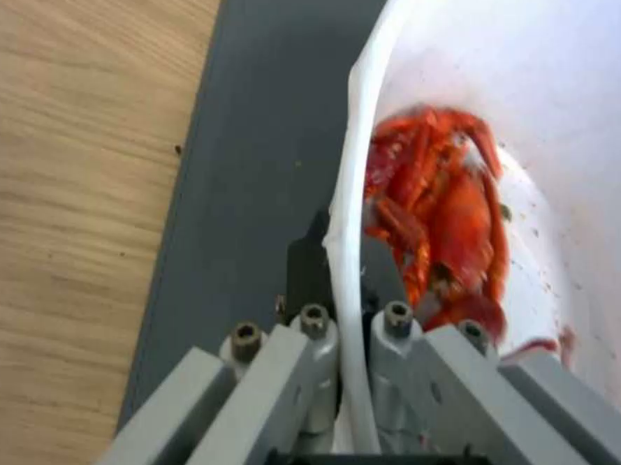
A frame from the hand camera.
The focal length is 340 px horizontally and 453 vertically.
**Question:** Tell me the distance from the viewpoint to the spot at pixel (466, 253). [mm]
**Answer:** 168 mm

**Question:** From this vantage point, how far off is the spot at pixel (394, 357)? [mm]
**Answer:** 95 mm

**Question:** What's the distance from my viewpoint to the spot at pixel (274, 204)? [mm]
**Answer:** 178 mm

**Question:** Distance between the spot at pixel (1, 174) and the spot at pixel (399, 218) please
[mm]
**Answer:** 182 mm

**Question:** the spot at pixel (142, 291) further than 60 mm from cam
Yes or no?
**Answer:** Yes

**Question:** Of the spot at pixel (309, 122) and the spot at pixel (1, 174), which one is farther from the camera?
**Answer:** The spot at pixel (309, 122)

